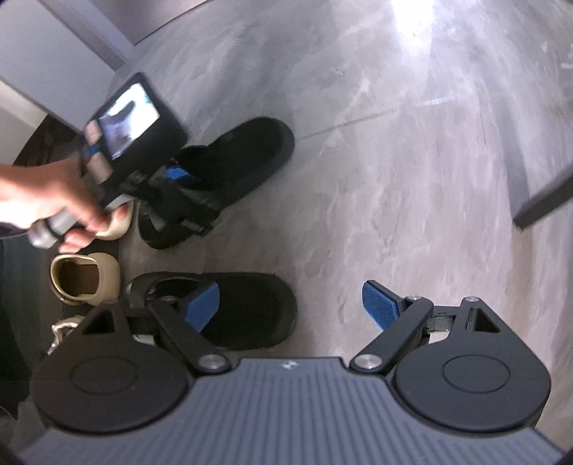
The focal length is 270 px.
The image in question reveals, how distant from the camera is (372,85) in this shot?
1.256ft

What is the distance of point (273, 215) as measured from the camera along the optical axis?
1.179ft

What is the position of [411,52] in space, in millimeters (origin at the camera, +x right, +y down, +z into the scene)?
(226, -324, 385)

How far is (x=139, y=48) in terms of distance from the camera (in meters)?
0.692

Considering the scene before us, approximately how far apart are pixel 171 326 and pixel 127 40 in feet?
3.623

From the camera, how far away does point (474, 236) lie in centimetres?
29.2

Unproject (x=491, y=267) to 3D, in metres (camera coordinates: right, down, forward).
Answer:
(0.265, 0.055, 0.275)

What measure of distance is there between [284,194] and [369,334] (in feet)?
0.703

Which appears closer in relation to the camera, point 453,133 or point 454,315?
point 454,315

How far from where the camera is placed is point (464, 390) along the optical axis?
0.132 ft

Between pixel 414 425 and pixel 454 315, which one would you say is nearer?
pixel 414 425

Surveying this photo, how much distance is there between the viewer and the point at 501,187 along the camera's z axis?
0.965 feet

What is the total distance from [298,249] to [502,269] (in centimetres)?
28.2

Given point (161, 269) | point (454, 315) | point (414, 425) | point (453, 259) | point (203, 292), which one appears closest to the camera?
point (414, 425)

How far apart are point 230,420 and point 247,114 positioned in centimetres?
45.1

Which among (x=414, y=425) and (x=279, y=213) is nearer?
(x=414, y=425)

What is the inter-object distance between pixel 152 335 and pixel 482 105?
1.663ft

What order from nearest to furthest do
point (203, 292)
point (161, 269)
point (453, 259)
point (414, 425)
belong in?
1. point (414, 425)
2. point (203, 292)
3. point (453, 259)
4. point (161, 269)

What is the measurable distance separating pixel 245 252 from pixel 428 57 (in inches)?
18.51

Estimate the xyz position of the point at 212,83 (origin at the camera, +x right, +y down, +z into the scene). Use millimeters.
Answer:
(-160, -296, 483)

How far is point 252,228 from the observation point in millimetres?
362

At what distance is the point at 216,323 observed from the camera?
1.017ft

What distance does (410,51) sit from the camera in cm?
38.6
